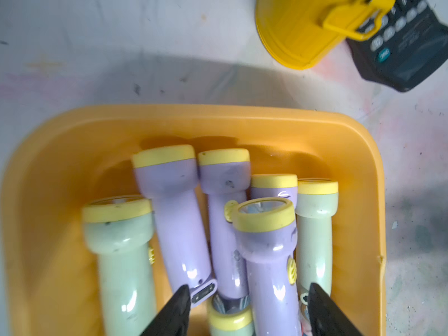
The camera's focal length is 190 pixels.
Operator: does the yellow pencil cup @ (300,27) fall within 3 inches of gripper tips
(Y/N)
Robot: N.
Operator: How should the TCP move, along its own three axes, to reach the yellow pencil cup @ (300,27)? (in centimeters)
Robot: Right by 4.2 centimeters, up by 12.3 centimeters, forward by 12.6 centimeters.
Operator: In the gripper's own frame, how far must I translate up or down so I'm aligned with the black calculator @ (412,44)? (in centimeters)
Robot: Up by 12.1 centimeters.
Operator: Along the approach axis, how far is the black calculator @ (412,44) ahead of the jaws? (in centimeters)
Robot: 20.1 centimeters.
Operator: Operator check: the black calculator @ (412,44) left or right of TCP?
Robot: Right.
